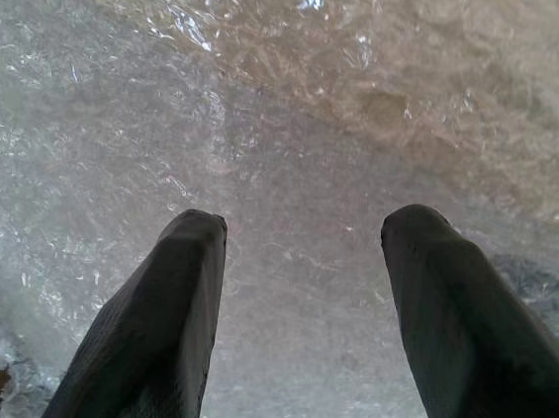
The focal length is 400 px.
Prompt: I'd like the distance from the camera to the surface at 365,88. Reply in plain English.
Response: The depth is 9.4 cm.

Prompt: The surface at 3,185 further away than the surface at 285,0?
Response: Yes.

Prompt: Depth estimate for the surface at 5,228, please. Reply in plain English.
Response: Approximately 17.6 cm.

